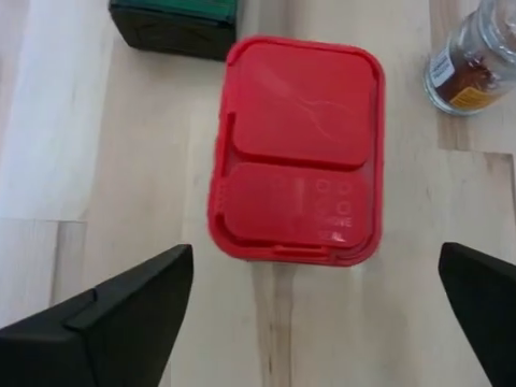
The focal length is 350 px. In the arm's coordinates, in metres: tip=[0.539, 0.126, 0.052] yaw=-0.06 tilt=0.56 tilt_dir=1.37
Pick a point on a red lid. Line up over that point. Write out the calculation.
Red lid: pixel (298, 176)
Where the gripper would land: (317, 257)
Offset right in the picture ≈ -0.008 m
Offset up in the picture ≈ 0.021 m
Picture right, in the arm's axes = (cos(yaw), sin(yaw)) = (cos(-0.06), sin(-0.06)) = (0.998, -0.060)
Picture up, in the arm's axes = (-sin(yaw), cos(yaw)) = (0.060, 0.998)
Move = offset right · picture right + offset up · picture up = -0.008 · (0.998, -0.060) + 0.021 · (0.060, 0.998) = (-0.007, 0.021) m
Goal = tip + move = (0.539, 0.126) + (-0.007, 0.021) = (0.532, 0.147) m
Length of the move = √((-0.007)² + 0.021²) = 0.022 m
Lined up before moving (within 0.02 m)? 0.022 ≥ 0.02, so no
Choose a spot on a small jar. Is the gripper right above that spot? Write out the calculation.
Small jar: pixel (511, 38)
Where the gripper would land: (317, 257)
Offset right in the picture ≈ 0.083 m
Offset up in the picture ≈ 0.088 m
Picture right, in the arm's axes = (cos(yaw), sin(yaw)) = (cos(-0.06), sin(-0.06)) = (0.998, -0.060)
Picture up, in the arm's axes = (-sin(yaw), cos(yaw)) = (0.060, 0.998)
Move = offset right · picture right + offset up · picture up = 0.083 · (0.998, -0.060) + 0.088 · (0.060, 0.998) = (0.088, 0.083) m
Goal = tip + move = (0.539, 0.126) + (0.088, 0.083) = (0.627, 0.209) m
Length of the move = √(0.088² + 0.083²) = 0.121 m
Lined up (within 0.02 m)? 0.121 ≥ 0.02, so no
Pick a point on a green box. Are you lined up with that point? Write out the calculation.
Green box: pixel (188, 27)
Where the gripper would land: (317, 257)
Offset right in the picture ≈ -0.053 m
Offset up in the picture ≈ 0.107 m
Picture right, in the arm's axes = (cos(yaw), sin(yaw)) = (cos(-0.06), sin(-0.06)) = (0.998, -0.060)
Picture up, in the arm's axes = (-sin(yaw), cos(yaw)) = (0.060, 0.998)
Move = offset right · picture right + offset up · picture up = -0.053 · (0.998, -0.060) + 0.107 · (0.060, 0.998) = (-0.046, 0.110) m
Goal = tip + move = (0.539, 0.126) + (-0.046, 0.110) = (0.493, 0.236) m
Length of the move = √((-0.046)² + 0.110²) = 0.119 m
Lined up (within 0.02 m)? 0.119 ≥ 0.02, so no
